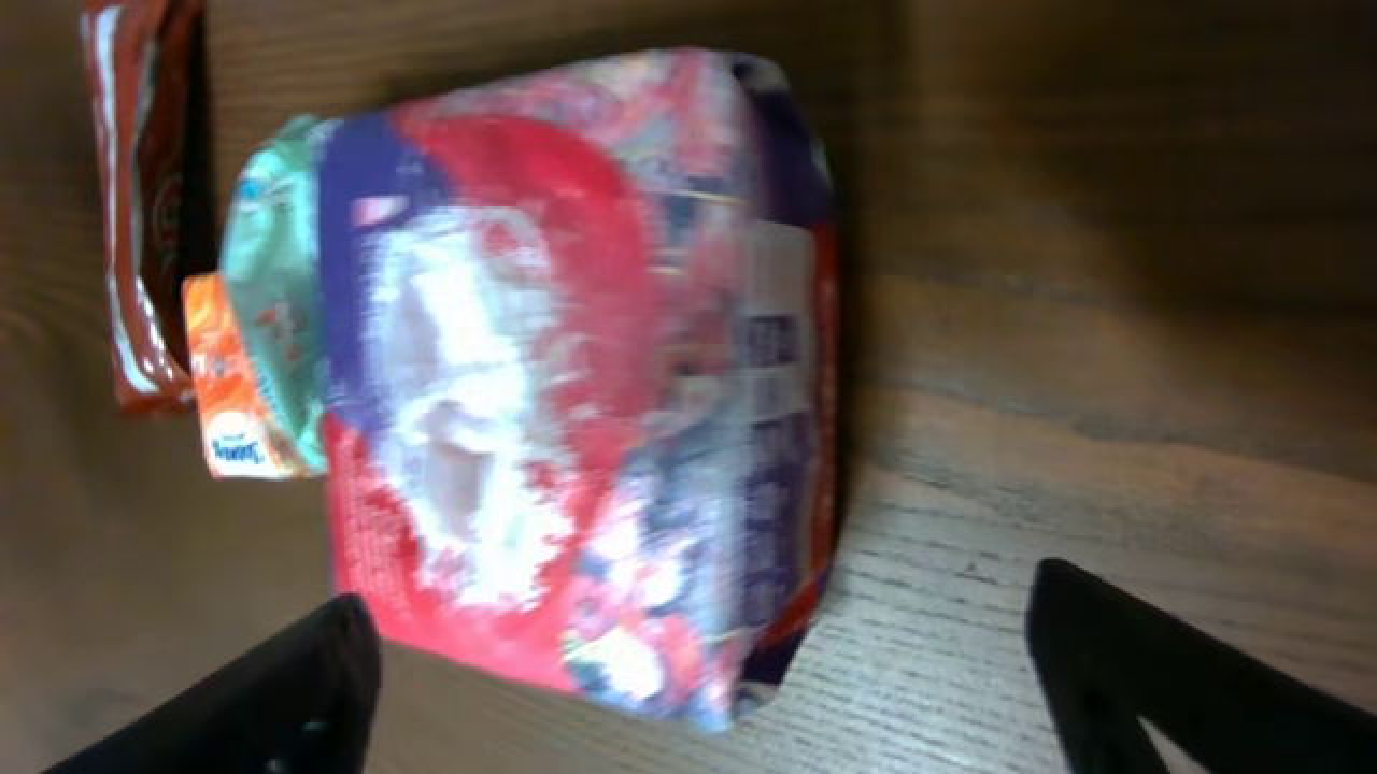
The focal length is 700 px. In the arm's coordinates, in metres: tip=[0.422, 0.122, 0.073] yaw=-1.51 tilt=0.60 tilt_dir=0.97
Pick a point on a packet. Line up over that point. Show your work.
Packet: at (581, 254)
Where the gripper would land: (789, 554)
Offset right in the picture ≈ -0.034 m
Offset up in the picture ≈ 0.055 m
Picture right, in the arm's axes = (cos(yaw), sin(yaw)) = (cos(-1.51), sin(-1.51)) = (0.061, -0.998)
Picture up, in the arm's axes = (-sin(yaw), cos(yaw)) = (0.998, 0.061)
Move = offset right × picture right + offset up × picture up = -0.034 × (0.061, -0.998) + 0.055 × (0.998, 0.061) = (0.053, 0.037) m
New position = tip + move = (0.422, 0.122) + (0.053, 0.037) = (0.475, 0.159) m
Distance to move = √(0.053² + 0.037²) = 0.065 m
Lined up before moving (within 0.02 m)? 0.065 ≥ 0.02, so no
